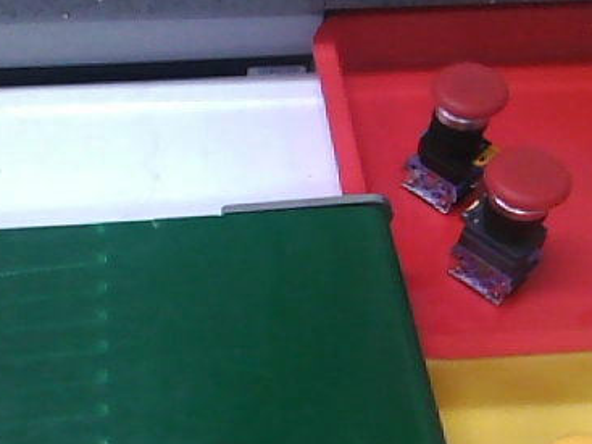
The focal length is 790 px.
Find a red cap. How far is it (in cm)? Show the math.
Location: (471, 92)
Endpoints: (433, 92), (507, 92)
Apparent span = 507 - 433 = 74 px
Actual span ≈ 3.6 cm
Depth = focal length × actual span / apparent span = 790 × 3.6 / 74 = 38.4 cm
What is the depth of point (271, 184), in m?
0.469
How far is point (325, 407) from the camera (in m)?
0.312
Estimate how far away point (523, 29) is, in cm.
48.8
